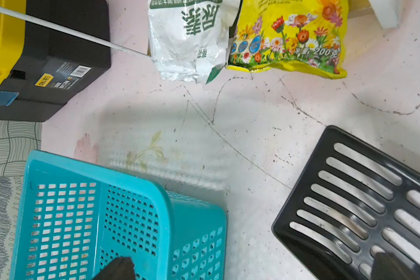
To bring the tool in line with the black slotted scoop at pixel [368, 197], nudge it right.
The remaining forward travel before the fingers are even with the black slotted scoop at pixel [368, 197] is 9.5 cm.
